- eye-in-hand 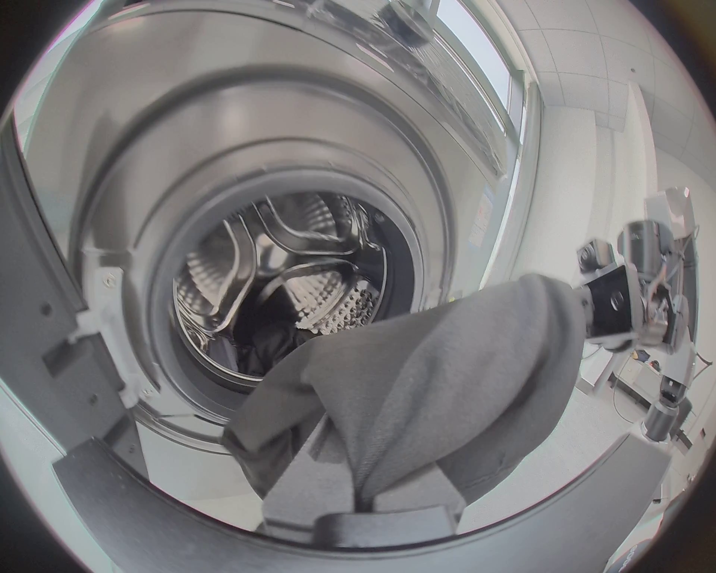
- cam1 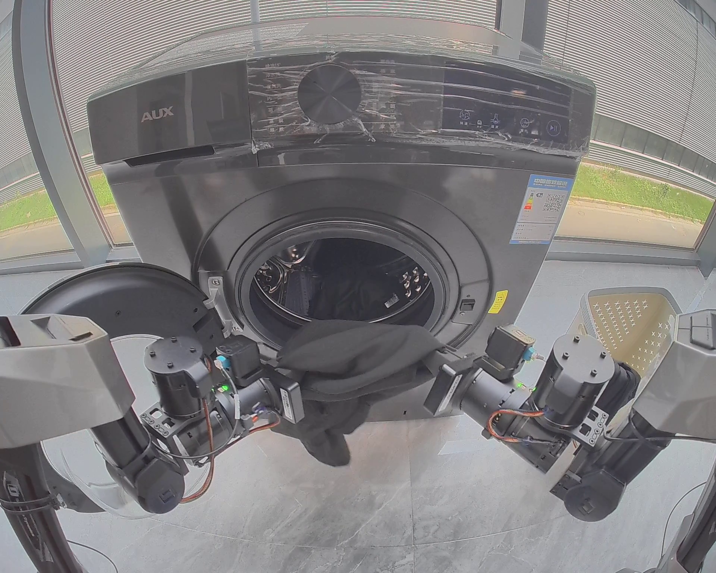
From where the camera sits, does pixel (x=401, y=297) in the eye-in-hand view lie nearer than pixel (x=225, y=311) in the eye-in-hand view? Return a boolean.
true
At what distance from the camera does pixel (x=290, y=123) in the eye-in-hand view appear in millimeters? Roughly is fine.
110
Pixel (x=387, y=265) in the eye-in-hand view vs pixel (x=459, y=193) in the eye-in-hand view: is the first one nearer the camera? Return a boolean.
false
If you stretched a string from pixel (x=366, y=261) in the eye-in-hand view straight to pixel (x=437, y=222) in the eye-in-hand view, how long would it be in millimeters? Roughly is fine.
288
